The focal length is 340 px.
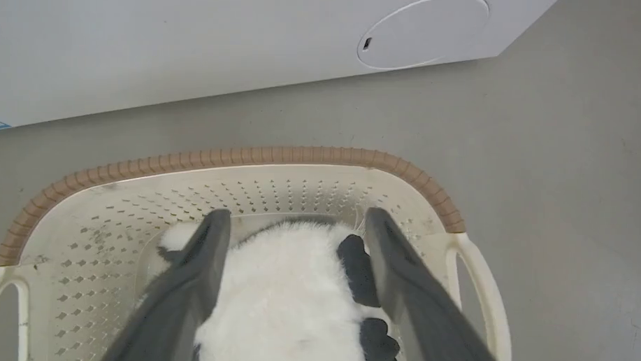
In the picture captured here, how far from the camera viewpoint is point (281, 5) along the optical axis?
244mm

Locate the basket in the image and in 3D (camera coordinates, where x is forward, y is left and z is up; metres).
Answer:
(224, 159), at (0.222, 0.064, 0.014)

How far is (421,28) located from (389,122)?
11.5cm

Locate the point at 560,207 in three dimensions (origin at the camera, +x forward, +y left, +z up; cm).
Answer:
(37.9, -26.4, -3.0)

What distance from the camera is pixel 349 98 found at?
39.8cm

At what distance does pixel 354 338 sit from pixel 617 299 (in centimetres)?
31.7

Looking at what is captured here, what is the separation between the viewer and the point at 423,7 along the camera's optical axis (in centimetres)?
27.0

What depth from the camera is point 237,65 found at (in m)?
0.312

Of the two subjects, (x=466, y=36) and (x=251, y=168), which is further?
(x=466, y=36)

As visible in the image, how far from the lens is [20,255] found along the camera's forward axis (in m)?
0.212

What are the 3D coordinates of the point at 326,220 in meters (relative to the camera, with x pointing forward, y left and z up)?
(0.303, -0.005, -0.036)

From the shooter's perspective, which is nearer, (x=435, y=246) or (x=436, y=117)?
(x=435, y=246)

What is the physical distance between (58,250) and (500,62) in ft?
1.590

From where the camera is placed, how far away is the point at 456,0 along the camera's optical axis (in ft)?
0.881

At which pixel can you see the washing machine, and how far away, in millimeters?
(140, 17), 231 millimeters

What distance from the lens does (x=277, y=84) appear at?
0.363 metres

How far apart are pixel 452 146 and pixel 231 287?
0.284 m

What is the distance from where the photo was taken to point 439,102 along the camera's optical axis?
401mm
